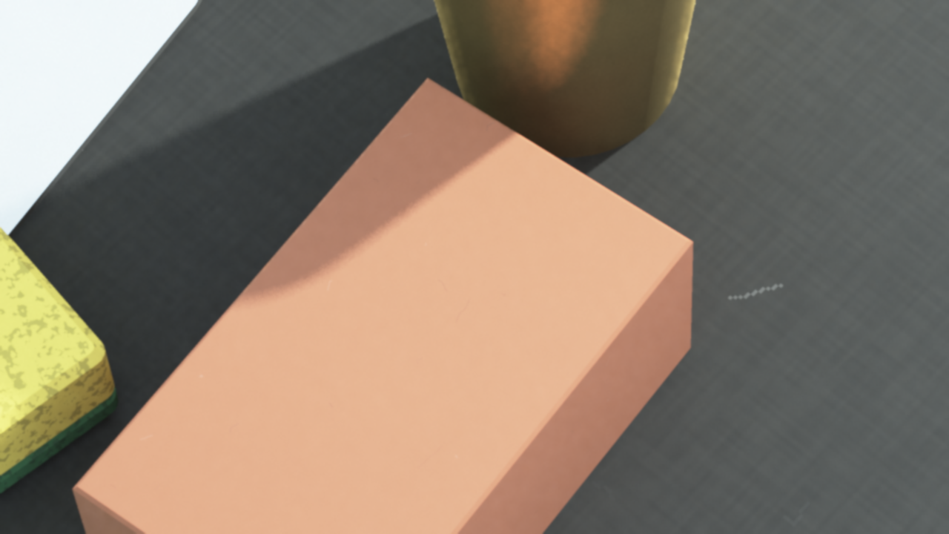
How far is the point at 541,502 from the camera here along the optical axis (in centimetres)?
77.0

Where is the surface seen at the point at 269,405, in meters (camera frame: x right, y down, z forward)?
(-0.041, 0.027, 0.747)

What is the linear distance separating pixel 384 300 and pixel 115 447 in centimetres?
6.2

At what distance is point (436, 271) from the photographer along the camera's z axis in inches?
29.91

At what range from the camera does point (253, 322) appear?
0.76 m

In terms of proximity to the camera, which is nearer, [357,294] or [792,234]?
[357,294]

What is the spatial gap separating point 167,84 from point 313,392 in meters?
0.12

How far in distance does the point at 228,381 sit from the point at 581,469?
0.263ft

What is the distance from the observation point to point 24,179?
82.7 centimetres

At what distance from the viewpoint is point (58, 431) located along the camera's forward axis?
0.79 m

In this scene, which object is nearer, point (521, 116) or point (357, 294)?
point (357, 294)

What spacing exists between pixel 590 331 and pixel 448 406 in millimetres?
32

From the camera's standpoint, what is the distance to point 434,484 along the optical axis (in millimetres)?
737

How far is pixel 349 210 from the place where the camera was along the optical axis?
0.77 meters

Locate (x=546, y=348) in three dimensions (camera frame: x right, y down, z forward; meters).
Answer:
(0.014, 0.016, 0.750)

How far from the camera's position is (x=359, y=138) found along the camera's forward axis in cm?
83.1

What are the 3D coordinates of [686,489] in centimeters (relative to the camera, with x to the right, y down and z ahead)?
(4.4, 4.6, 78.7)

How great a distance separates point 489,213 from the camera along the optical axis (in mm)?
766

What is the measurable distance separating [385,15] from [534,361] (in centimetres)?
12.7

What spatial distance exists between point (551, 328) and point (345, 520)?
0.06m
